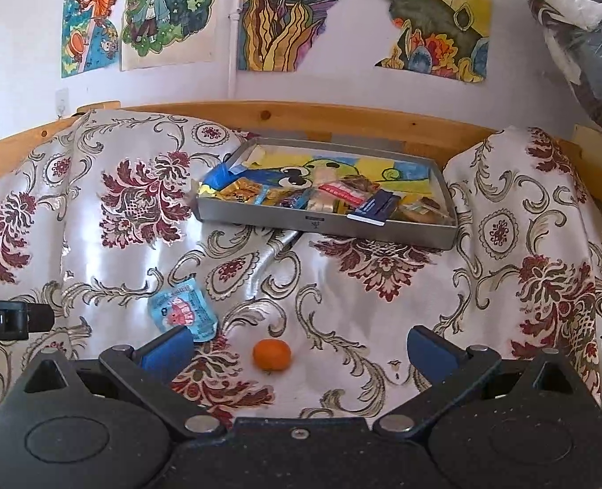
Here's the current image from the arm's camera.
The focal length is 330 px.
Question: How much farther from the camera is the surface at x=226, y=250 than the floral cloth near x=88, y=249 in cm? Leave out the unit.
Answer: 8.8

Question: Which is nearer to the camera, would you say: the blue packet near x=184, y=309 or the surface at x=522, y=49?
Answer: blue packet near x=184, y=309

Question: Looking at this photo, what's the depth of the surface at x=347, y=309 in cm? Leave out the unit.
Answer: 36.5

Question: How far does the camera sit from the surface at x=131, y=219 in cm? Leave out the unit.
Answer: 42.8

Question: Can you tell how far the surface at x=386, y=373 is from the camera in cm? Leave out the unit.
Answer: 30.3

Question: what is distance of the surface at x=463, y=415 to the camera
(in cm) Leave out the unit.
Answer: 5.4

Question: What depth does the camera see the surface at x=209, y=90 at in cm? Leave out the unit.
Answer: 67.1

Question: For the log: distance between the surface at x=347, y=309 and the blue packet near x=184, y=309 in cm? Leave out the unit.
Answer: 18.5

